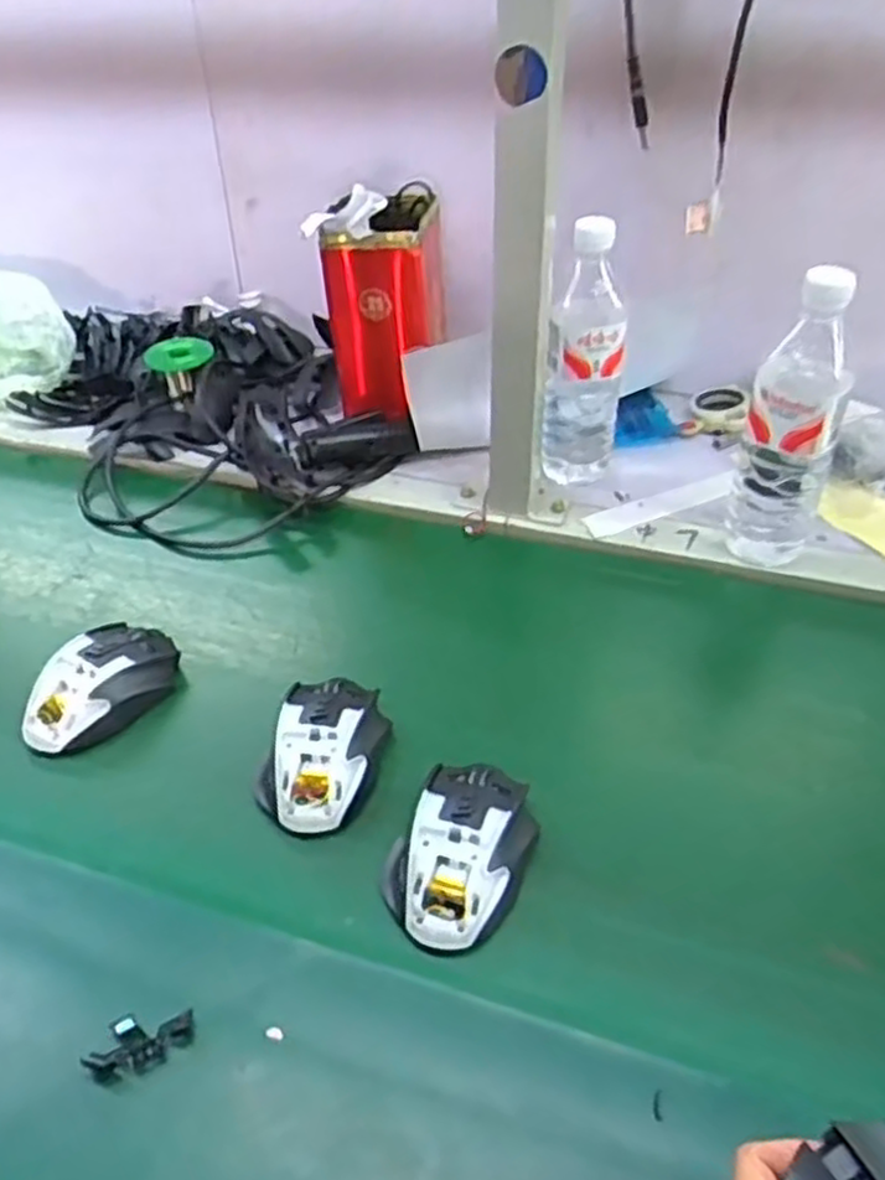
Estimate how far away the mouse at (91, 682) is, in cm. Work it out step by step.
Edge pixels: (22, 740), (165, 634)
Real span ≈ 12.5 cm
Span in the image = √((165 - 22)² + (740 - 634)²) = 178 px
Focal length ≈ 890 px
Distance = focal length × real span / span in the image = 890 × 12.5 / 178 = 62.5 cm
